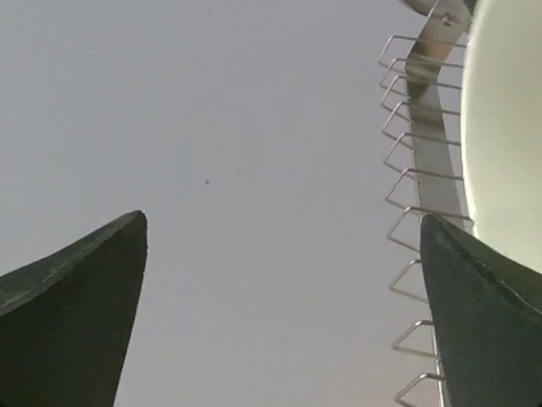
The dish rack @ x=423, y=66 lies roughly 30 centimetres from the fingertips.
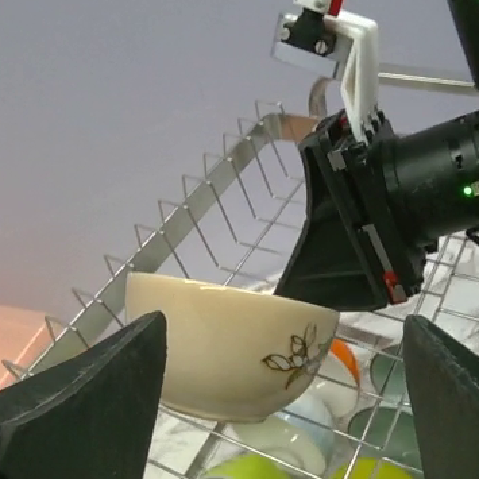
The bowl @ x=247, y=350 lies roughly 10 centimetres from the fingertips.
